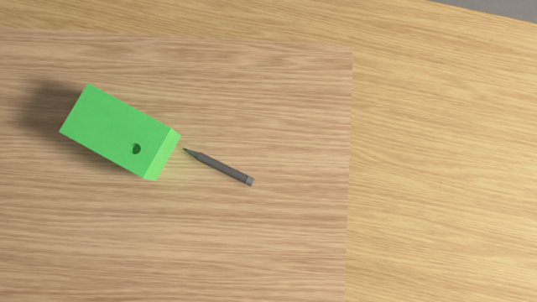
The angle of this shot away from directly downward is 6 deg.
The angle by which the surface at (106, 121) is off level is 0 deg.
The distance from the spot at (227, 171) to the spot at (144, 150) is 5 inches.
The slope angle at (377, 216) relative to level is 0 deg.
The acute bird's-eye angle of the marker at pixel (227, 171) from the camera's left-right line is 26 deg.
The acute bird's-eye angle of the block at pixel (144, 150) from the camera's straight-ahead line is 63 deg.
